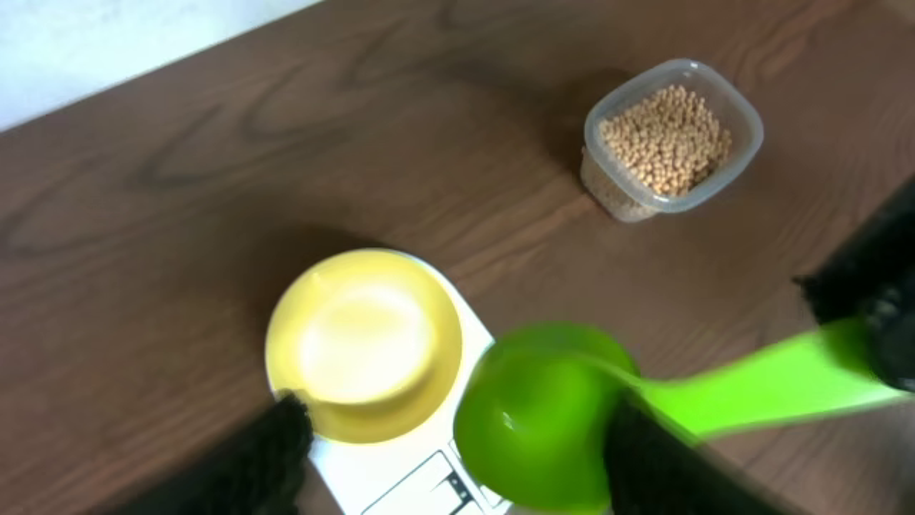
(1) Still short of the yellow bowl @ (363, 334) after the jaws advance 100 mm straight ahead? Reply YES or NO.
Solution: YES
(2) To center the gripper on the yellow bowl, go left or right?
Solution: Left.
